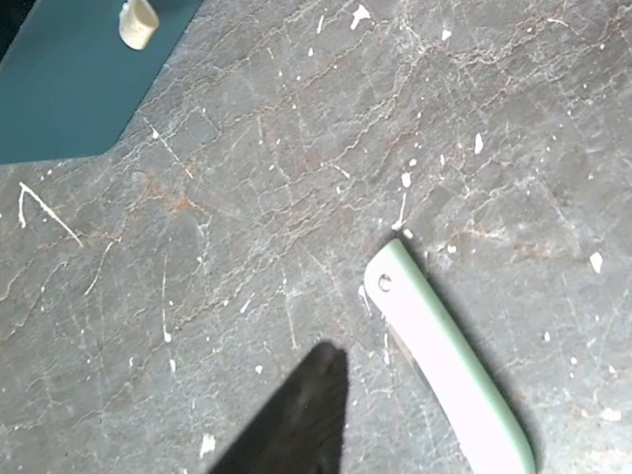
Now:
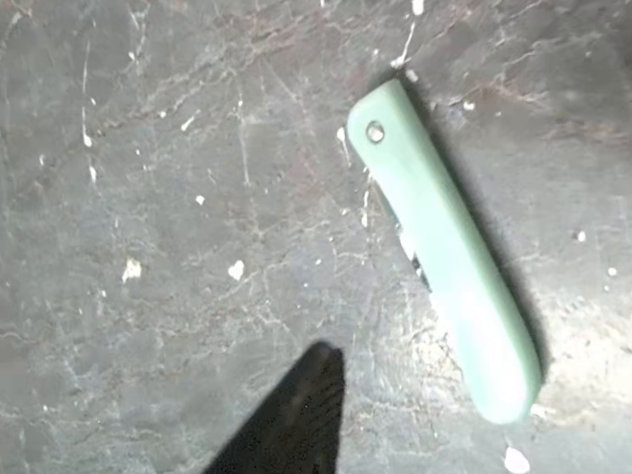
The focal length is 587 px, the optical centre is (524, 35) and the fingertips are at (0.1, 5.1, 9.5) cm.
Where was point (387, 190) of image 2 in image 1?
[400, 329]
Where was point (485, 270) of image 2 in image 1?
[481, 379]
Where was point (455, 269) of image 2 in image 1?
[458, 383]
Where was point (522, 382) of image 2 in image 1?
[522, 470]
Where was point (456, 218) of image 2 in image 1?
[454, 341]
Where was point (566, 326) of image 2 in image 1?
[547, 415]
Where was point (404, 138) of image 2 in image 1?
[407, 284]
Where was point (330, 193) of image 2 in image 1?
[358, 342]
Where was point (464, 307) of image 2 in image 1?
[468, 413]
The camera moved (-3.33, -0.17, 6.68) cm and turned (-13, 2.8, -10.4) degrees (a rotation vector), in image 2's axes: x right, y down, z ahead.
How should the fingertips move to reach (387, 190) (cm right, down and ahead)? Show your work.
Match in image 1: (400, 329)
Lens distortion: small, but non-square pixels can throw off triangulation
Depth ≈ 17.6 cm
Right of the camera ≈ -4.1 cm
Down from the camera ≈ 4.3 cm
From the fingertips = (right, down, depth) − fingertips = (-4.1, 4.3, 17.6) − (0.1, 5.1, 9.5) = (-4.2, -0.8, 8.1) cm
Is that point where the fingertips would close? no
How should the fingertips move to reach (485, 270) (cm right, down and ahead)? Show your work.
Match in image 1: (481, 379)
Lens distortion: small
Corrected for the turn = (481, 379) rotated by (13, -2.8, 10.4) degrees = (413, 207)
Parallax in x = 413 − 485 = -72 px
Pixels from centre = 413 − 524 = -111 px
Depth = (focal length × move right − pixels from centre × move ahead) ÷ parallax = (587 × (-3.33) − (-111) × 6.68) ÷ (-72) = (-1954.71 − (-741.48)) ÷ (-72) = -1213.23 ÷ (-72) = 16.9 cm
Right of the camera ≈ -1.1 cm
Down from the camera ≈ 6.3 cm
From the fingertips = (right, down, depth) − fingertips = (-1.1, 6.3, 16.9) − (0.1, 5.1, 9.5) = (-1.2, 1.2, 7.4) cm
Is that point where the fingertips would close? no
